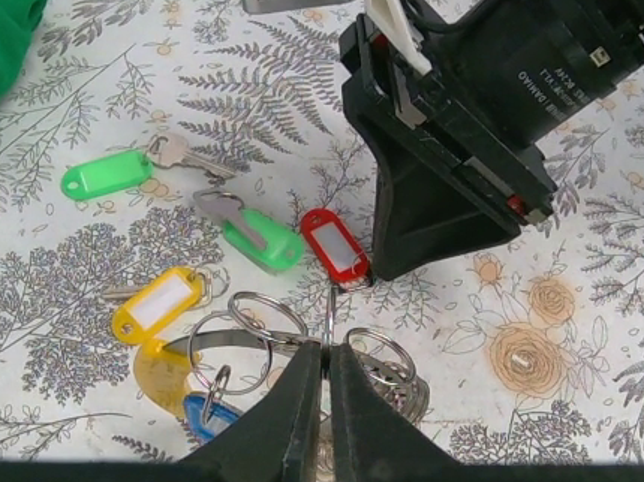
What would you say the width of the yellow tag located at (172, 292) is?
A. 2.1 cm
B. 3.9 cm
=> A.
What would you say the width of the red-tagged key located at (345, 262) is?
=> 2.1 cm
